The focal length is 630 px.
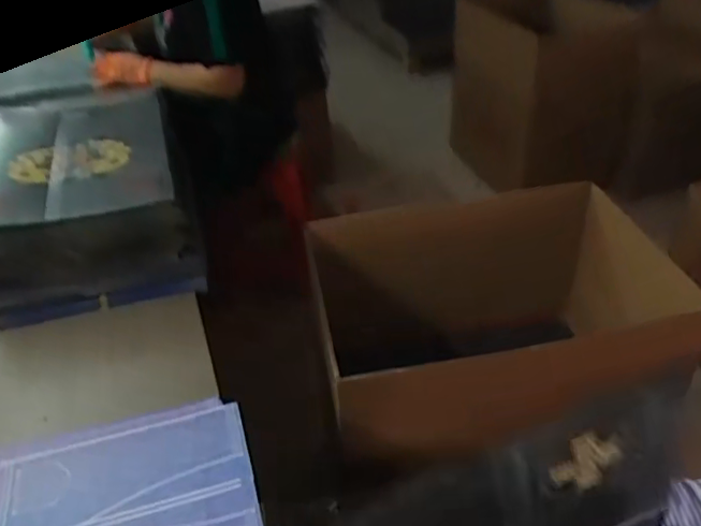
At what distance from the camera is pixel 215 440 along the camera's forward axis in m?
0.706

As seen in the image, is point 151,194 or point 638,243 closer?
point 151,194

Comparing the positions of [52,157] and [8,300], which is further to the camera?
[52,157]

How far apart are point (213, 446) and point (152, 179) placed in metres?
0.464

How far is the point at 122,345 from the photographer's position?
92.3 cm

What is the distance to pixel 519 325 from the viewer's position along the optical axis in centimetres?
158.2

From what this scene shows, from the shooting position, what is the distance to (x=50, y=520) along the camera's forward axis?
0.631 m

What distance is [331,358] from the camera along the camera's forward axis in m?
1.006

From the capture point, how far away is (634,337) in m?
0.967

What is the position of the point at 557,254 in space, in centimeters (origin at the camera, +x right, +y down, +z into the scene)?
(50.3, -1.9, 151.3)

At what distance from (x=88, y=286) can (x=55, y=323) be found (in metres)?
0.072

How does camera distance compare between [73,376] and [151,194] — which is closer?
[73,376]

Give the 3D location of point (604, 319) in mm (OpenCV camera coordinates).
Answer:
(671, 149, 1643)

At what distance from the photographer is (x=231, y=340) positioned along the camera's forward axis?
6.642 feet

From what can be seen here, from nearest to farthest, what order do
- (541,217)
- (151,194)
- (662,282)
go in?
1. (151,194)
2. (541,217)
3. (662,282)

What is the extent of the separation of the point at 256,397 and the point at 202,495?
144.5 cm

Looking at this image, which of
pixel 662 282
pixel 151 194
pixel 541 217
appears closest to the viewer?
pixel 151 194

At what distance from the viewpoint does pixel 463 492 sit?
3.268 ft

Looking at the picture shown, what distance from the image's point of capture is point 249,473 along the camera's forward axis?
0.652 meters

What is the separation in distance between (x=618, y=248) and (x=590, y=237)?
9.2 centimetres

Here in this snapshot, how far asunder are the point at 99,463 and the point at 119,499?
62 millimetres

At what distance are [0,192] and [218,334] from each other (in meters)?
1.155

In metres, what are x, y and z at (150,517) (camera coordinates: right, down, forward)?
(-0.196, 0.250, 0.616)
